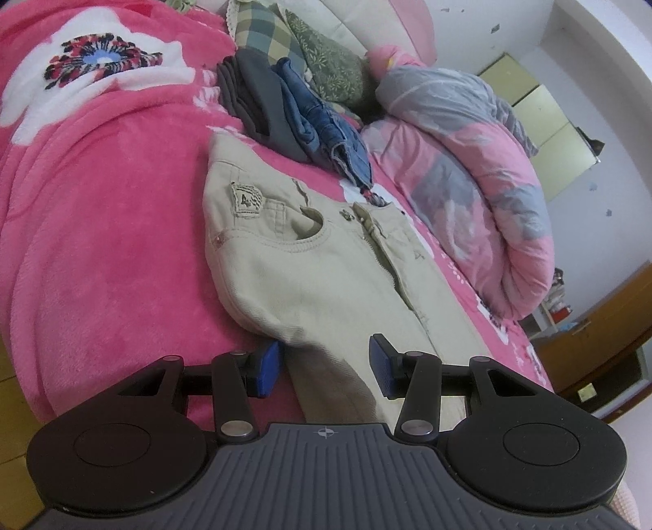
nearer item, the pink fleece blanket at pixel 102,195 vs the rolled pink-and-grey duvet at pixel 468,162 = pink fleece blanket
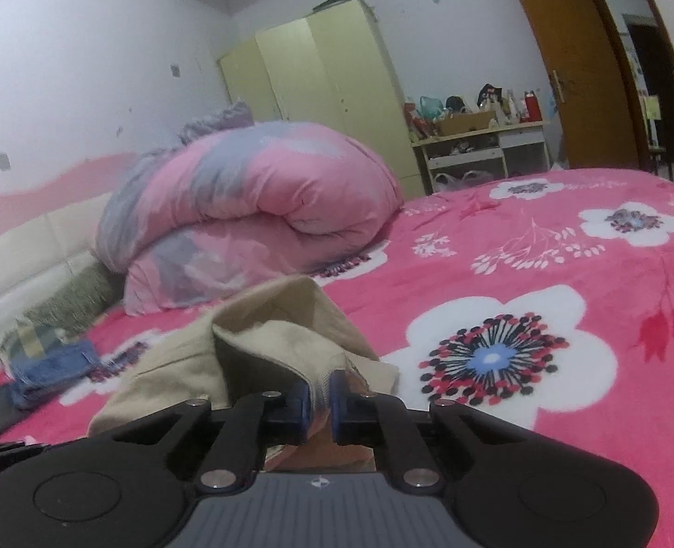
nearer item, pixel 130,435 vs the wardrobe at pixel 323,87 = pixel 130,435
